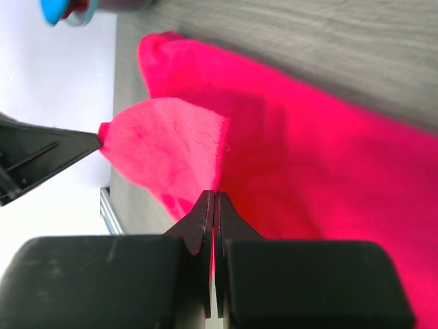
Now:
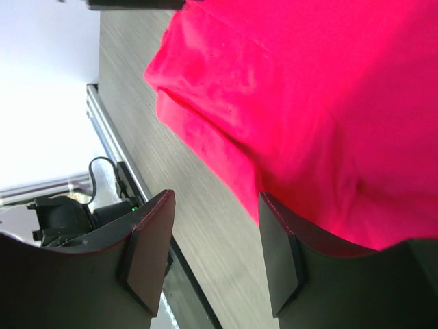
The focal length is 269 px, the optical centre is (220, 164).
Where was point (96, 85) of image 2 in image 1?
[108, 188]
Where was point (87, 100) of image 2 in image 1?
[101, 201]
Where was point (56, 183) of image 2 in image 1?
hidden
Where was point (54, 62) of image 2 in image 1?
[74, 176]
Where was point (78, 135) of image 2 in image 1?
[92, 230]
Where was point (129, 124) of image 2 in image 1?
[136, 228]
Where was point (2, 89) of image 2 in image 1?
[31, 202]
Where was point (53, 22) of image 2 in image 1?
hidden
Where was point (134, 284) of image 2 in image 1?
on the gripper
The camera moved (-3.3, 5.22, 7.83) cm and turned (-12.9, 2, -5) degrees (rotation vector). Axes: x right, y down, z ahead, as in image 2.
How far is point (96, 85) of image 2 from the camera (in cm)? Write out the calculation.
In image 1: (108, 188)
Lens distortion: small
With the camera's turn undone = (108, 188) rotated by (12.9, -2, 5) degrees = (97, 117)
Parallax in y = 117 - 85 = 32 px
Pixels from centre = 117 - 164 = -47 px
Depth = (focal length · move down - pixels from centre · move ahead) / parallax = (269 · 5.22 - (-47) · 7.83) / 32 = (1404.18 - (-368.01)) / 32 = 1772.19 / 32 = 55.4 cm
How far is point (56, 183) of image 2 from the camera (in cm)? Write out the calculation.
In image 1: hidden, so can't triangulate
Depth ≈ 67.4 cm
